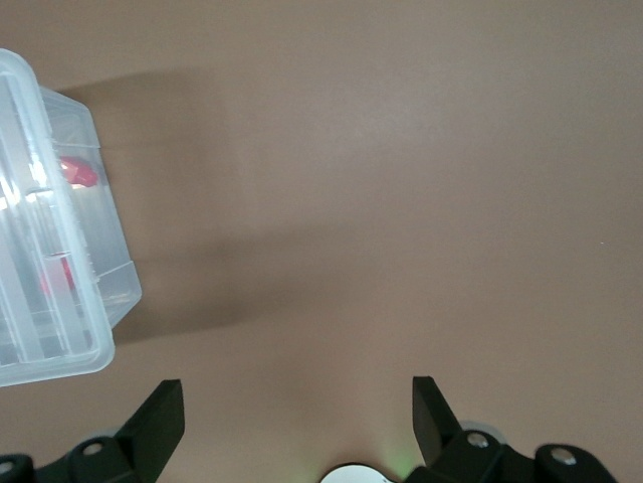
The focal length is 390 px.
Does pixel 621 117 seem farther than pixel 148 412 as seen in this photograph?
Yes

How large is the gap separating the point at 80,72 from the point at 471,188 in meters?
0.641

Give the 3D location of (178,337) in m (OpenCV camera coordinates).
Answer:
(-0.257, 0.166, 0.683)

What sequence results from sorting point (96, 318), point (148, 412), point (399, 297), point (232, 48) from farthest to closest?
point (399, 297), point (232, 48), point (96, 318), point (148, 412)

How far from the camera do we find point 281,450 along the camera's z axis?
724 millimetres

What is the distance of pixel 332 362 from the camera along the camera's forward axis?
687 mm

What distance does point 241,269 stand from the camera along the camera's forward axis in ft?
2.154

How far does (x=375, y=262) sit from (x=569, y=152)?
0.352 m

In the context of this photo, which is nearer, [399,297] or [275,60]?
[275,60]

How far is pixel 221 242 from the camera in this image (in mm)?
648

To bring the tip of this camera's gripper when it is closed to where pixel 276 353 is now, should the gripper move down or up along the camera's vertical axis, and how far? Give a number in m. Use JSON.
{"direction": "down", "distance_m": 0.135}

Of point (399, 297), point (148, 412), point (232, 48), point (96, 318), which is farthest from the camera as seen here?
point (399, 297)

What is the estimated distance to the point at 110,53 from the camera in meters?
0.593

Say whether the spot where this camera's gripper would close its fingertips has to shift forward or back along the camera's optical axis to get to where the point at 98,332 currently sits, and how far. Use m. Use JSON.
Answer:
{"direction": "forward", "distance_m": 0.341}

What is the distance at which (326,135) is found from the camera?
0.611m

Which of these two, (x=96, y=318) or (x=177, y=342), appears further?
(x=177, y=342)

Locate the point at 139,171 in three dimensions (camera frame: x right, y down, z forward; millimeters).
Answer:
(-300, -116, 627)

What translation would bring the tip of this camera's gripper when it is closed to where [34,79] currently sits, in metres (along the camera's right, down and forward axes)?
(-0.306, -0.238, 0.258)

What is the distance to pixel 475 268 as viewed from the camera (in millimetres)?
649

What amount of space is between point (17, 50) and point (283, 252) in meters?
0.513

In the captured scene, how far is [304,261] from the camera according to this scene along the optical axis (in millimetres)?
652

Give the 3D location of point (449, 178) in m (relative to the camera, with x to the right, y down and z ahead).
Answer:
(0.201, -0.103, 0.621)

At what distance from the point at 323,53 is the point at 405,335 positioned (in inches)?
18.81

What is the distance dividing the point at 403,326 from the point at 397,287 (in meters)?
0.072

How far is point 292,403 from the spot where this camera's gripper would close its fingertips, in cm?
58.9

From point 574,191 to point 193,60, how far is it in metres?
0.636

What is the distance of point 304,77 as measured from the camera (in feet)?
1.952
